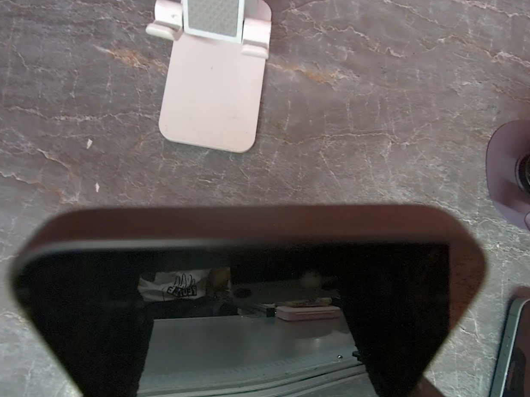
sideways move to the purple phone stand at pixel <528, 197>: Right 208 mm
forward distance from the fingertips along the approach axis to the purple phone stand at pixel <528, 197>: 140 mm
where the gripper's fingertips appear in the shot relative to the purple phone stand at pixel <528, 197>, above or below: Below
